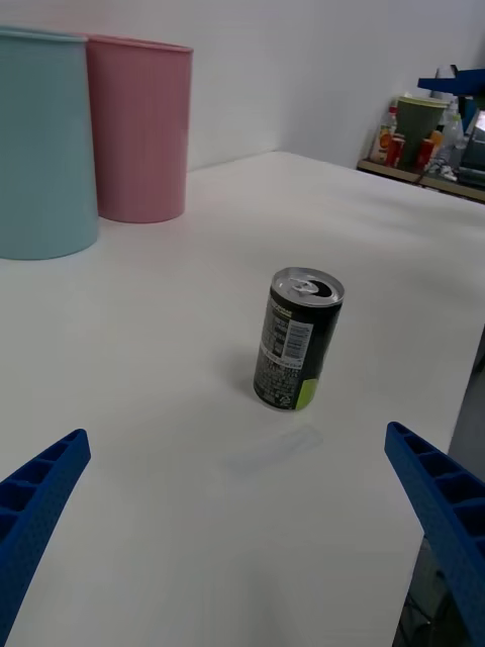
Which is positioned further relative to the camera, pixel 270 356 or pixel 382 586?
pixel 270 356

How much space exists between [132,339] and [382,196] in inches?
26.96

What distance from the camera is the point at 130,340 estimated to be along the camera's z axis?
1.221 ft

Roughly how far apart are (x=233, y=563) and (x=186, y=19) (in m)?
0.795

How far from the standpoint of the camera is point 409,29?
1475 millimetres

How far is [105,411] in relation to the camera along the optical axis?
299 millimetres

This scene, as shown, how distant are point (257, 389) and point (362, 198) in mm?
629

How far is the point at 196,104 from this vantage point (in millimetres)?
767

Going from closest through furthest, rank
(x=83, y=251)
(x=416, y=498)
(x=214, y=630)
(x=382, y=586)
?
(x=416, y=498) → (x=214, y=630) → (x=382, y=586) → (x=83, y=251)

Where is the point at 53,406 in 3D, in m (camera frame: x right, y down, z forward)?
(-0.142, 0.062, 0.299)

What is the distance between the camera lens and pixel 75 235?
0.485m

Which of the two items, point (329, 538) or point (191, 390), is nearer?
point (329, 538)

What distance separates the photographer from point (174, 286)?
0.460 metres

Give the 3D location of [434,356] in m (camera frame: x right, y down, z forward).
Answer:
(0.197, 0.031, 0.402)

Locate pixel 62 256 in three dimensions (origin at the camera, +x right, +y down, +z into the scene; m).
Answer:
(-0.219, -0.085, 0.483)

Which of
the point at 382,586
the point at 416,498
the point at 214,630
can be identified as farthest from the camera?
the point at 382,586

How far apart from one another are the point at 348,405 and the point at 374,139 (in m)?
1.630

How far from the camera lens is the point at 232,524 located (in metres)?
0.237

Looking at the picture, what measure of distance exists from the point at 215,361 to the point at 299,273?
11.6 centimetres

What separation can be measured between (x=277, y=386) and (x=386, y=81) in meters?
1.624

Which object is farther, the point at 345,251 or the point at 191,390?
the point at 345,251

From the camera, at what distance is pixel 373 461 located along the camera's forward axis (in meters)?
0.286

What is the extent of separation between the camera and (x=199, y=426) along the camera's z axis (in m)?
0.296
